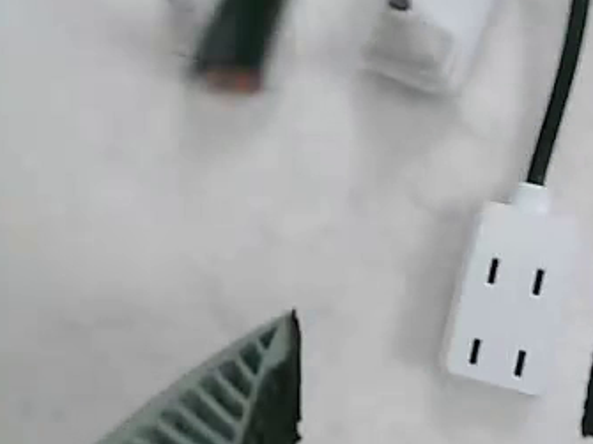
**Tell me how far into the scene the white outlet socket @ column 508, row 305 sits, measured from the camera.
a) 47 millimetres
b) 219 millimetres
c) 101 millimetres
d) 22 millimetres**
b)

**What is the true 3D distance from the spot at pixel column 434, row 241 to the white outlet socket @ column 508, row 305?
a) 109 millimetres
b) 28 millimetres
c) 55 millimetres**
b)

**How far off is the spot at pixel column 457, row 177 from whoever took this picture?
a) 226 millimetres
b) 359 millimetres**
a)

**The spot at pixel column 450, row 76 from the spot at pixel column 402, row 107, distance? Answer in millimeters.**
16 millimetres

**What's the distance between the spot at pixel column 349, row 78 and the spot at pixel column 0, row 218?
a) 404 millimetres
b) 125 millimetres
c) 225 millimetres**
b)

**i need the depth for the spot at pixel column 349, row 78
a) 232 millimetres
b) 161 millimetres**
a)

